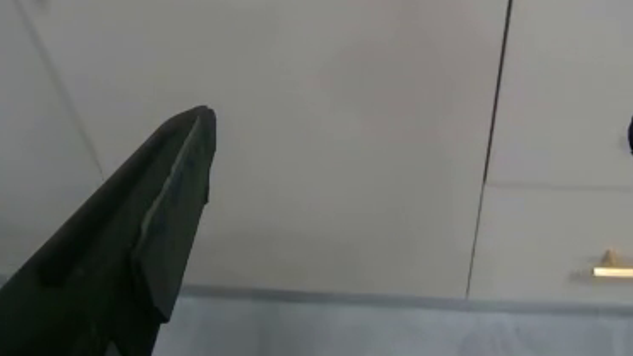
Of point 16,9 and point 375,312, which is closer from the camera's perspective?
point 16,9

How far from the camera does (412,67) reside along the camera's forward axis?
417mm

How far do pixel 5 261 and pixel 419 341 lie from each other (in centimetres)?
52.0

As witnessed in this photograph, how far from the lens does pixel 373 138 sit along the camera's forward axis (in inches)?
18.80

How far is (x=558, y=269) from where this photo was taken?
58.3 centimetres

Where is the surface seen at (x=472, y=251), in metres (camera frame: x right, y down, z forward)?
(0.165, 0.077, 0.578)

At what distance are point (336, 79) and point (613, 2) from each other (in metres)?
0.21

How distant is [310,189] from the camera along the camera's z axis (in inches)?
21.23

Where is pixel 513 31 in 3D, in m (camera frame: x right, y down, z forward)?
(0.142, -0.105, 0.380)

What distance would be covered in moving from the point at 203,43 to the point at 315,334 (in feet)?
1.56

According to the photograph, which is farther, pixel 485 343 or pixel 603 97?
pixel 485 343

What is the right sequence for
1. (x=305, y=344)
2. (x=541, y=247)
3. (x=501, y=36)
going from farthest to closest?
1. (x=305, y=344)
2. (x=541, y=247)
3. (x=501, y=36)

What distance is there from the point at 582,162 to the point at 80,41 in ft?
1.40

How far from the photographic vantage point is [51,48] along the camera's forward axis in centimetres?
46.0

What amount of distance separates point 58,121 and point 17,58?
6.8 centimetres

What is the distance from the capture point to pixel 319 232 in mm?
588

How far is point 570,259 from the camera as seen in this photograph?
0.56 metres

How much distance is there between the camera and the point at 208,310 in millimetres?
818

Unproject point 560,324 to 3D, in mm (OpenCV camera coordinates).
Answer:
(329, 197, 726)

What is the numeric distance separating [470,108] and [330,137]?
0.404ft

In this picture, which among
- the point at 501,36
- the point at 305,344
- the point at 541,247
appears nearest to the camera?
the point at 501,36

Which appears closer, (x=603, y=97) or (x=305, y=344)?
(x=603, y=97)

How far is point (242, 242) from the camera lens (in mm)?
620
